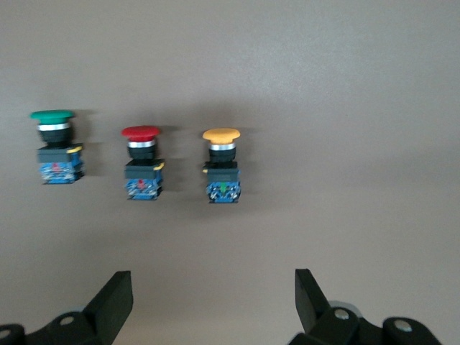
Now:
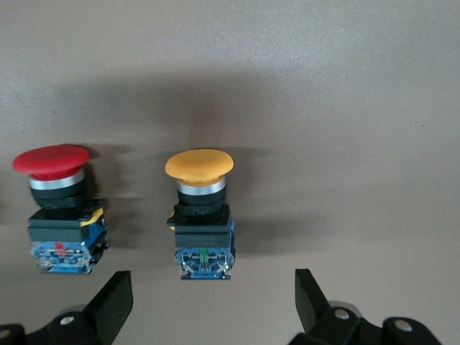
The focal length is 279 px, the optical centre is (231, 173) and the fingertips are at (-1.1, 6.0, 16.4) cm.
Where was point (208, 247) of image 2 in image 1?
[225, 182]
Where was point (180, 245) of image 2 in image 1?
[210, 180]
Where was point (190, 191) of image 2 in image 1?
[216, 148]
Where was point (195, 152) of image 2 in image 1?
[217, 129]
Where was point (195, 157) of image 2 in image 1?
[218, 131]
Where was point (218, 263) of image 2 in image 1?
[230, 192]
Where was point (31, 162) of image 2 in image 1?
[130, 131]
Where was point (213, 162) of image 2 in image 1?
[229, 132]
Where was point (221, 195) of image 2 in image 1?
[233, 151]
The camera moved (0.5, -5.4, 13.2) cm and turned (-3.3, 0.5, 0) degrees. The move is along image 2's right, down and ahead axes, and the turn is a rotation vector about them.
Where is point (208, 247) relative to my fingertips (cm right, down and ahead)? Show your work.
In image 1: (225, 182)
Lens distortion: small
Corrected for the turn = (225, 182) rotated by (3.3, -0.5, 0) degrees = (223, 166)
Parallax in y = 166 − 247 = -81 px
Pixels from centre = 166 − 173 = -7 px
Depth = (focal length × move down − pixels from centre × move ahead) / parallax = (279 × (-5.4) − (-7) × 13.2) / (-81) = (-1506.6 − (-92.4)) / (-81) = -1414.2 / (-81) = 17.5 cm
Right of the camera = (x − centre x) × depth / focal length = (208 − 231) × 17.5 / 279 = -1.4 cm
Down from the camera = (y − centre y) × depth / focal length = (247 − 173) × 17.5 / 279 = 4.6 cm
Offset = (right, down, depth) − fingertips = (-1.4, 4.6, 17.5) − (-1.1, 6.0, 16.4) = (-0.3, -1.4, 1.1) cm
Between the fingers? maybe
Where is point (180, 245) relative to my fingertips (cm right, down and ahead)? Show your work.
In image 1: (210, 180)
Lens distortion: small
Corrected for the turn = (210, 180) rotated by (3.3, -0.5, 0) degrees = (208, 164)
Parallax in y = 164 − 245 = -81 px
Pixels from centre = 164 − 173 = -9 px
Depth = (focal length × move down − pixels from centre × move ahead) / parallax = (279 × (-5.4) − (-9) × 13.2) / (-81) = (-1506.6 − (-118.8)) / (-81) = -1387.8 / (-81) = 17.1 cm
Right of the camera = (x − centre x) × depth / focal length = (180 − 231) × 17.1 / 279 = -3.1 cm
Down from the camera = (y − centre y) × depth / focal length = (245 − 173) × 17.1 / 279 = 4.4 cm
Offset = (right, down, depth) − fingertips = (-3.1, 4.4, 17.1) − (-1.1, 6.0, 16.4) = (-2.0, -1.6, 0.7) cm
Between the fingers? maybe
